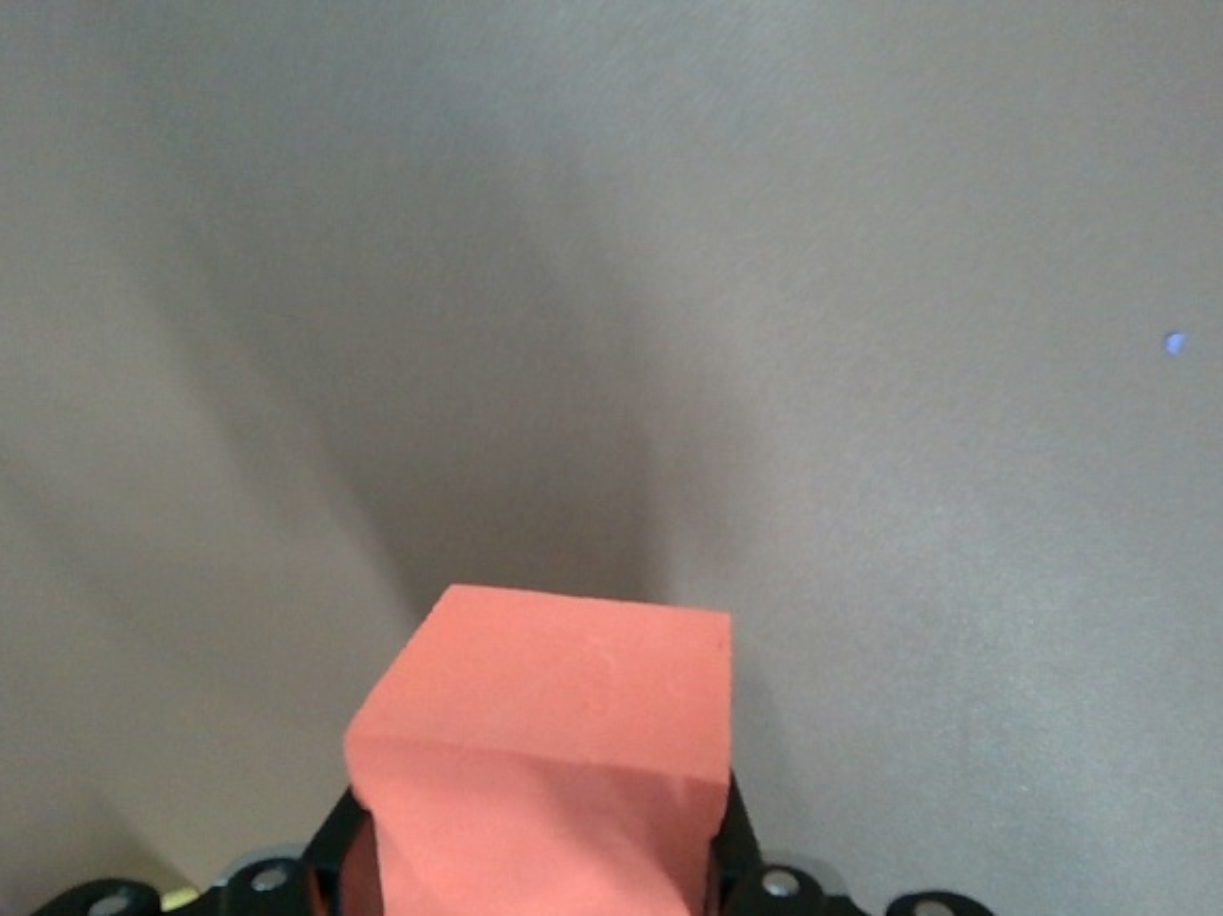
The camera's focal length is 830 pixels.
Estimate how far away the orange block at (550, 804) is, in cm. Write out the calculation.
Real size: about 5.9 cm
Opposite edges: (363, 804), (723, 804)
Size in the image = 723 - 363 = 360 px
Depth = focal length * real size / size in the image = 830 * 5.9 / 360 = 13.6 cm
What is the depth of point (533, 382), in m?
0.222
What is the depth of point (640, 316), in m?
0.214
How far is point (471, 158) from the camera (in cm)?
21.2
